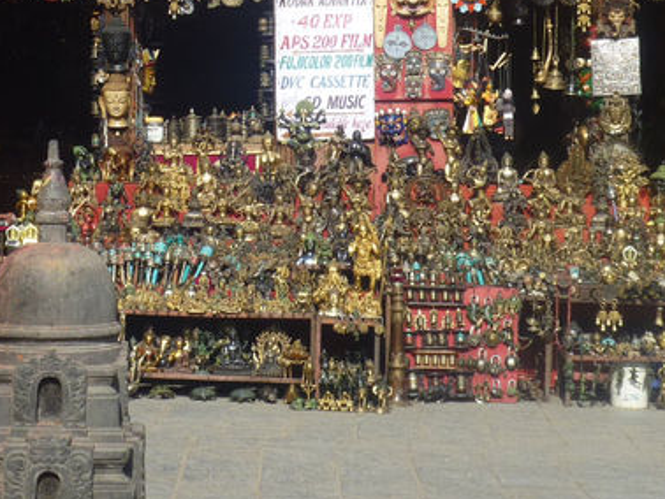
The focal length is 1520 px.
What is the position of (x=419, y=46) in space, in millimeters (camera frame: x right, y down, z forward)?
(743, -1734, 13011)

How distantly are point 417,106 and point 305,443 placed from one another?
4454mm

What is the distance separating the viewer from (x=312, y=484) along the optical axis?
8493 mm

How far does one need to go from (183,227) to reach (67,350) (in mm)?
5154

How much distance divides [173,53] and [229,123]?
234 centimetres

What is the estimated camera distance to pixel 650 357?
1068 centimetres

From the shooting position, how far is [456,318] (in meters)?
10.7

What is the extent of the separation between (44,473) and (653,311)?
19.7 feet

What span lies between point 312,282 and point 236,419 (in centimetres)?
118

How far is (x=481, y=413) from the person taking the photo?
34.3 feet

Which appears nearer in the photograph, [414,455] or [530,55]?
[414,455]

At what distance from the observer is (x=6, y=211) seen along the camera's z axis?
49.5 ft

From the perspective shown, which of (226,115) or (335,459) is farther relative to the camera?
(226,115)

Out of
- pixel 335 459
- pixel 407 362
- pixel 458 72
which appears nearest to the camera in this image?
pixel 335 459

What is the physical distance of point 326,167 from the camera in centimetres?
1224

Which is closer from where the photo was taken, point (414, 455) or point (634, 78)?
point (414, 455)

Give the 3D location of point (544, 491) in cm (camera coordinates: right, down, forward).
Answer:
(113, 129, 848)

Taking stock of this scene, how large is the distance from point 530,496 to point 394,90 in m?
5.40

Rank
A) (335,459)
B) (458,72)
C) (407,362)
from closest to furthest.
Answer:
(335,459) → (407,362) → (458,72)

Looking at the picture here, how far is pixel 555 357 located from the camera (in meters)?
11.0

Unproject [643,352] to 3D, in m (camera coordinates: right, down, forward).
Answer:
(2.11, 0.69, 10.74)

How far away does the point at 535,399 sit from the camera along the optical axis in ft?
35.7

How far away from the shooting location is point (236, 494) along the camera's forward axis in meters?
8.22
